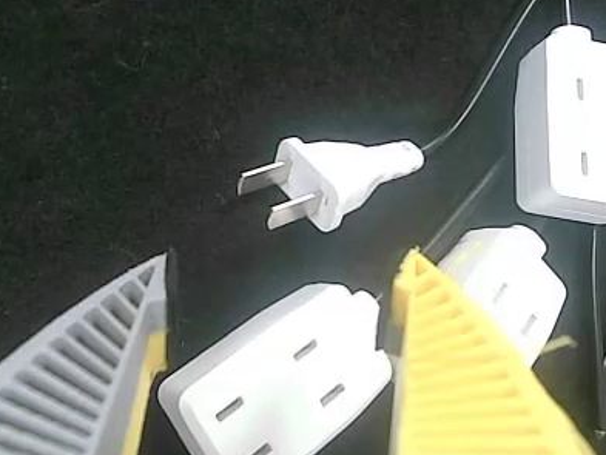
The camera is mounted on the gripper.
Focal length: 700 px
Query: Okay, how far behind the white rectangular socket at 276,409 does the spot at 313,230 sit?
Result: by 1.0 inches
Query: The loose white plug at 330,176 is how far from the camera?
Result: Roughly 6.3 inches from the viewpoint.
Query: Has the spot at 478,131 got more than 16 inches of space between it and the camera? Return a boolean.
Result: False
Query: How far does the spot at 218,352 lie from the point of view of this shot?
Result: I'd estimate 5.9 inches.
Query: Distance from the spot at 313,230 to the white rectangular socket at 276,409?
Result: 1.8 inches or so.
